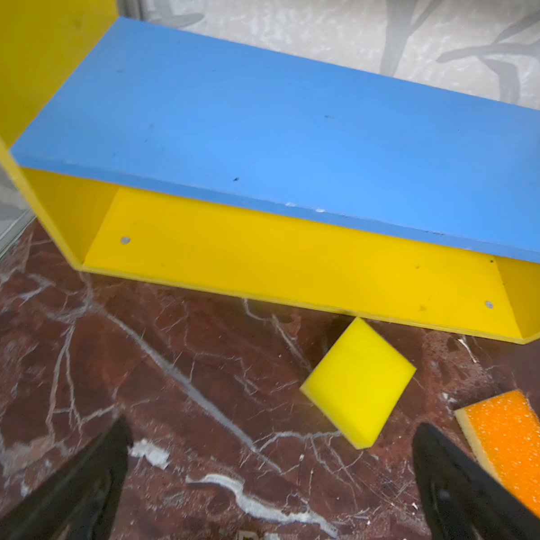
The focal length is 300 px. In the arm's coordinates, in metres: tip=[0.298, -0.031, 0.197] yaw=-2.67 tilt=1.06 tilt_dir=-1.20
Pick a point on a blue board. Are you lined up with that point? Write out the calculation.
Blue board: pixel (178, 113)
Where the gripper would land, going straight down: (226, 469)
Gap right in the picture ≈ -0.063 m
Gap up in the picture ≈ 0.225 m
Picture right, in the arm's axes = (cos(yaw), sin(yaw)) = (cos(-2.67), sin(-2.67)) = (-0.891, -0.454)
Picture up, in the arm's axes = (-sin(yaw), cos(yaw)) = (0.454, -0.891)
Move = gap right × picture right + gap up × picture up = -0.063 × (-0.891, -0.454) + 0.225 × (0.454, -0.891) = (0.158, -0.172) m
Goal = tip + move = (0.298, -0.031) + (0.158, -0.172) = (0.456, -0.203) m
Distance to move = √(0.158² + (-0.172)²) = 0.234 m
Lined up (within 0.02 m)? 0.234 ≥ 0.02, so no
